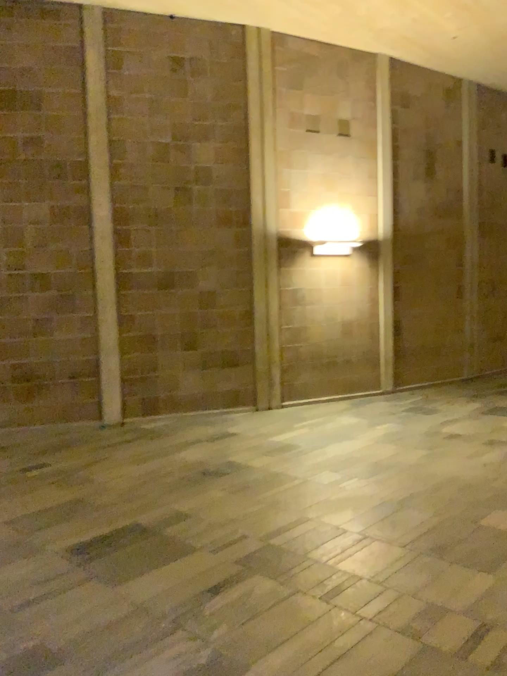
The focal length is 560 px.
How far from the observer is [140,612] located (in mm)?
2607

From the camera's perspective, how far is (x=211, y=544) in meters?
3.32

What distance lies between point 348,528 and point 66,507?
1.95m

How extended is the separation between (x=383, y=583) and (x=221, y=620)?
83 cm

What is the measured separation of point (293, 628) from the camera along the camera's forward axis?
8.05 ft

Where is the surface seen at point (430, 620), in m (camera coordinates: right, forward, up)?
(0.78, 2.48, -1.28)

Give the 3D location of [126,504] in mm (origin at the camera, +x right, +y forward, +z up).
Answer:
(-887, 3979, -1227)

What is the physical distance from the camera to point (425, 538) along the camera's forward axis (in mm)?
3287

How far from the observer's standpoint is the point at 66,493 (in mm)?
4203

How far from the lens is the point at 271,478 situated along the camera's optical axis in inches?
175

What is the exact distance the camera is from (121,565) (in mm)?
3076

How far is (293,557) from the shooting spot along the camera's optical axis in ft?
10.2

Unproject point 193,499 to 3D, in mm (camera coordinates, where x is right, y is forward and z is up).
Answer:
(-429, 4055, -1212)

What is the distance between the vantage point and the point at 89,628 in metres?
2.50
